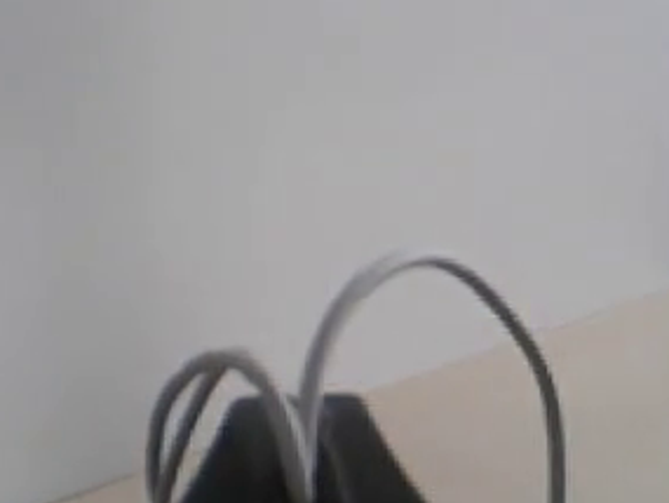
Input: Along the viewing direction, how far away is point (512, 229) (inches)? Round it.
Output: Looks like 35 in.
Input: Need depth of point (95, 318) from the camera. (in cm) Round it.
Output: Depth: 70 cm.
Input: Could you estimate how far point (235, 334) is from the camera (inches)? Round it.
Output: 30 in or so.
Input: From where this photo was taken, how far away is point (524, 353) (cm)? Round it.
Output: About 98 cm from the camera.
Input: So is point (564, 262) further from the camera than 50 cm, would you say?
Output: Yes.
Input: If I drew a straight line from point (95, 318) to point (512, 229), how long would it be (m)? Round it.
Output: About 0.35 m apart.
